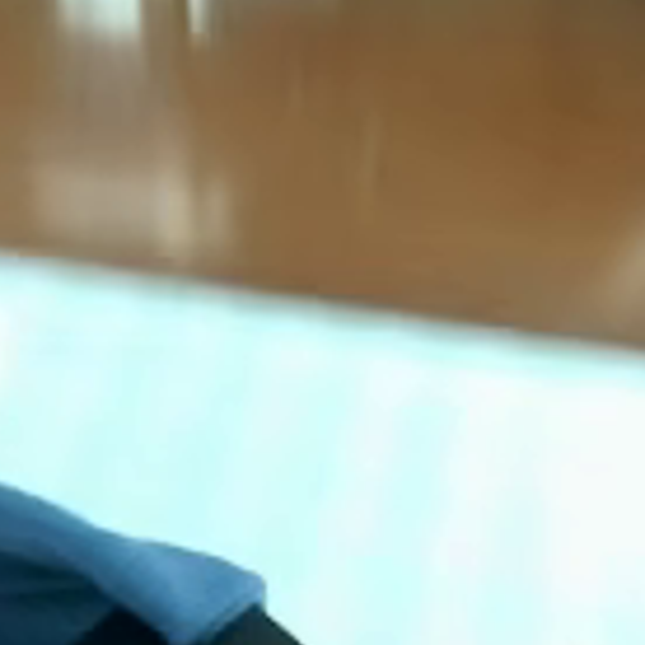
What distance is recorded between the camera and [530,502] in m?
0.760

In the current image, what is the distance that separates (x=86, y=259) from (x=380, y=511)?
33.5 cm

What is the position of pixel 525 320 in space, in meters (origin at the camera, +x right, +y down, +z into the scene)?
(0.156, -0.001, 0.864)

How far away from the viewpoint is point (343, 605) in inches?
27.78

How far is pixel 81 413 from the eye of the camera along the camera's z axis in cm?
79.6

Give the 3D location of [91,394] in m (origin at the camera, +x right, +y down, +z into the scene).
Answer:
(-0.177, 0.055, 0.807)

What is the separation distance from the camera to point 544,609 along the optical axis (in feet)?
2.320

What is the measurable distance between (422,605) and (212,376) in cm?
23.8

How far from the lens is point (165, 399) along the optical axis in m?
0.808

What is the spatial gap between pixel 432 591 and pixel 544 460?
0.134m

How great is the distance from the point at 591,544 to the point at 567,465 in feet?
0.210

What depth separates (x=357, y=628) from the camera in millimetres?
695

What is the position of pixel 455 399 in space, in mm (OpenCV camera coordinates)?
(98, 58, 817)

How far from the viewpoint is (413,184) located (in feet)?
2.988

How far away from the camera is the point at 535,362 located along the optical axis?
839mm

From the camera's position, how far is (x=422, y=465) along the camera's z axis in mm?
779

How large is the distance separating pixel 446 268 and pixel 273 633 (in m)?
0.748

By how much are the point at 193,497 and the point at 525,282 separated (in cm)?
32.4
